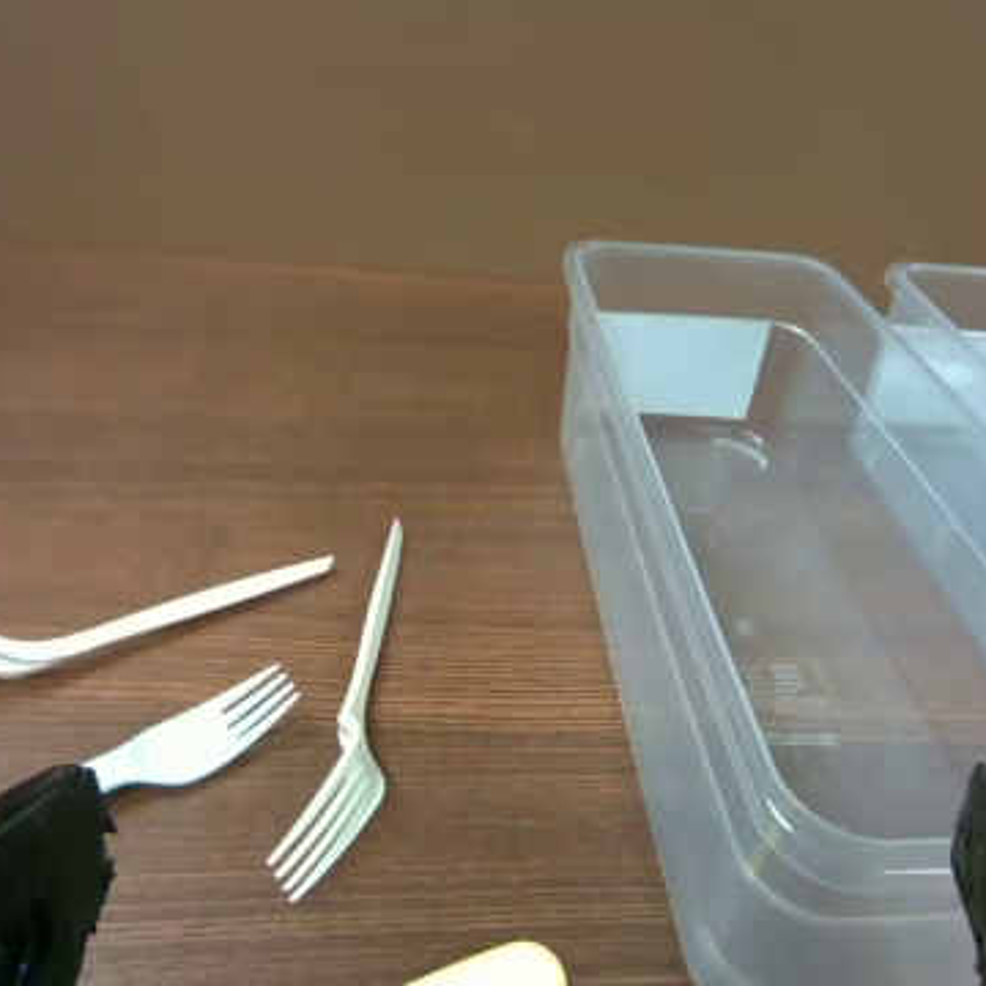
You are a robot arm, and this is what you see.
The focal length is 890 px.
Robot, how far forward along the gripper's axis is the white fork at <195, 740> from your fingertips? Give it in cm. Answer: Around 15.0 cm.
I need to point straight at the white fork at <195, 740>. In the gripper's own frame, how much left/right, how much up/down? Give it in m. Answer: Left: 0.109 m; down: 0.124 m.
